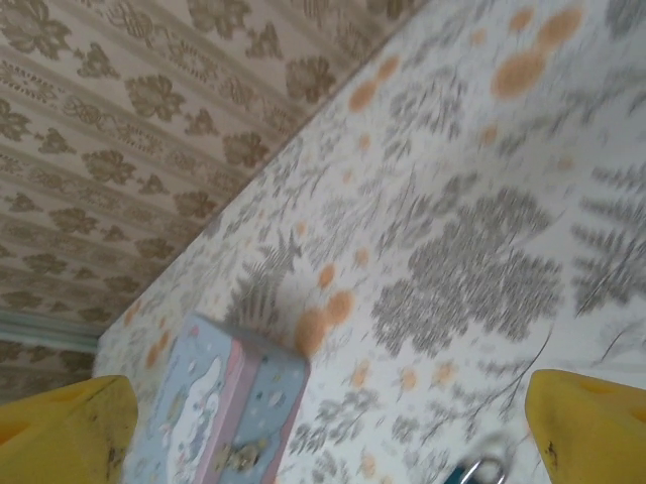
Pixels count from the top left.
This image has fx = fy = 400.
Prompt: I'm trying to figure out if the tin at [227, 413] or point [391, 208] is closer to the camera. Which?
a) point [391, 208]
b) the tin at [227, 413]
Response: b) the tin at [227, 413]

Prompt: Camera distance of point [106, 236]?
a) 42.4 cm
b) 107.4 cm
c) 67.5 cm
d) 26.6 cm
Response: c) 67.5 cm

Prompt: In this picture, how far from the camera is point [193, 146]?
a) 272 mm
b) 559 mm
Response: b) 559 mm

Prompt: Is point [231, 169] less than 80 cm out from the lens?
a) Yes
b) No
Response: a) Yes

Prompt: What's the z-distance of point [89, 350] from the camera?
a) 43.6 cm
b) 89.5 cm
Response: b) 89.5 cm

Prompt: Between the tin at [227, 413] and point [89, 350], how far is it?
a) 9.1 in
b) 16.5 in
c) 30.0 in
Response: c) 30.0 in

